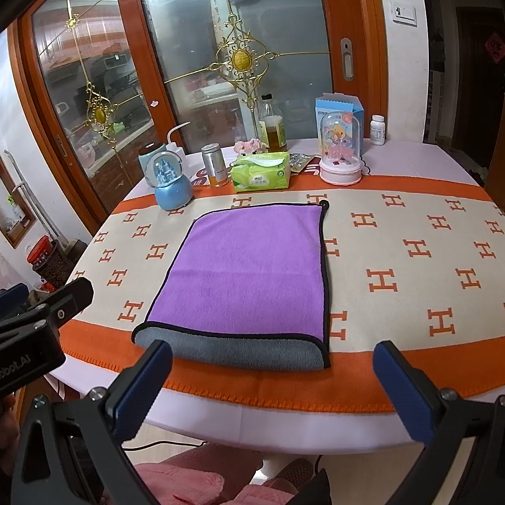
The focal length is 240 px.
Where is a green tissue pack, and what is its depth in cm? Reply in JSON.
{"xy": [261, 171], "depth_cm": 52.0}
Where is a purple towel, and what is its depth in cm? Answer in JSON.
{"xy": [242, 296], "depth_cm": 36.9}
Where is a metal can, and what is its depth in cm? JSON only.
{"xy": [211, 152], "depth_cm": 54.3}
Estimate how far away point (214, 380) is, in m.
0.293
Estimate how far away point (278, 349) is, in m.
0.297
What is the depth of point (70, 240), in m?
1.296
